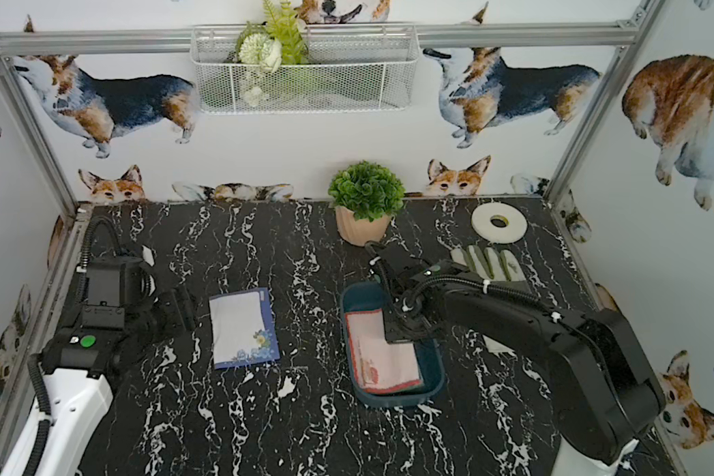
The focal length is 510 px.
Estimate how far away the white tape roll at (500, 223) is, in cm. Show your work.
Real size ≈ 12.8 cm
Opposite edges: (471, 223), (528, 223)
Apparent size = 528 - 471 = 57 px
Depth = focal length * real size / apparent size = 510 * 12.8 / 57 = 114.5 cm
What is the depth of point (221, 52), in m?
0.941
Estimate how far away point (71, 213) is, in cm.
124.6
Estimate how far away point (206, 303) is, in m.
1.056
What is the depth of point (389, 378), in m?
0.920
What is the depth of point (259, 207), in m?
1.242
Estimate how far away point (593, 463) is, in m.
0.511
